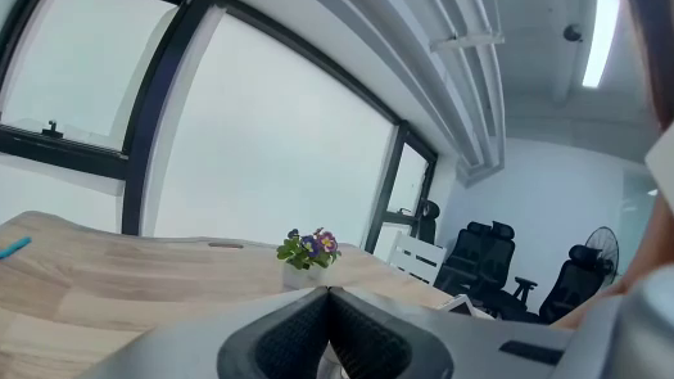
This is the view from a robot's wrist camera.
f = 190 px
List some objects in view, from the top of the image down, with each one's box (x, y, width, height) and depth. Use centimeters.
black office chair: [416, 200, 24, 44]; 146.0 cm
black office chair: [435, 221, 55, 74]; 108.3 cm
potted purple flower: [277, 227, 64, 62]; 46.1 cm
white chair: [388, 233, 57, 51]; 116.3 cm

